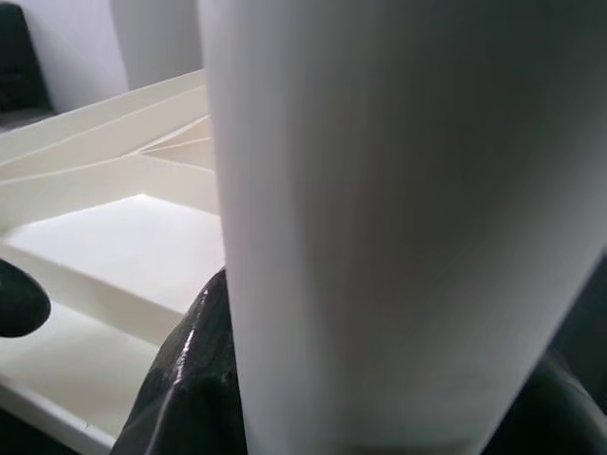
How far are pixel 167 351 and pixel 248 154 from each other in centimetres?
3.7

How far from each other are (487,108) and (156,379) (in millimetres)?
59

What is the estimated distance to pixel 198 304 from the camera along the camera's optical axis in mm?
69

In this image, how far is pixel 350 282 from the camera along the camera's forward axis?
1.97 inches

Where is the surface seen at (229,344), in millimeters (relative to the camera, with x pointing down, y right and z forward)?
(20, -12, 61)

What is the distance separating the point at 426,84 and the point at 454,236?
18 mm

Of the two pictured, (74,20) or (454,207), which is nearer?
(454,207)

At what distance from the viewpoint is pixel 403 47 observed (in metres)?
0.038

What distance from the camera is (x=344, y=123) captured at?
42 millimetres

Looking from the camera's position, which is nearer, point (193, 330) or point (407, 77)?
point (407, 77)

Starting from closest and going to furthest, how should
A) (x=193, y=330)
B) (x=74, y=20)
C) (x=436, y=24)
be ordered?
(x=436, y=24)
(x=193, y=330)
(x=74, y=20)

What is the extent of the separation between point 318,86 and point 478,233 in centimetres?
2.6

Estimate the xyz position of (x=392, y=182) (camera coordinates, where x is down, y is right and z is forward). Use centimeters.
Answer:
(-0.4, 1.0, 4.3)

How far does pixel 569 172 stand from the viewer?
4.5 centimetres

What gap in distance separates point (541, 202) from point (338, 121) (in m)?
0.026

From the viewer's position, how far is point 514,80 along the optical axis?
0.127 ft

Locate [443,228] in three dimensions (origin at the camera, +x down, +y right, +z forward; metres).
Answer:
(0.001, 0.017, 0.046)

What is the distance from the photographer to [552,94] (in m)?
0.040

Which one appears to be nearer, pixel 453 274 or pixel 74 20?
pixel 453 274

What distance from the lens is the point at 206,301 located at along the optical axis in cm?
6.7

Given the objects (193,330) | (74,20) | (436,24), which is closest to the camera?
(436,24)

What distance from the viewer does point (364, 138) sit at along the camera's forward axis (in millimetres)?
42
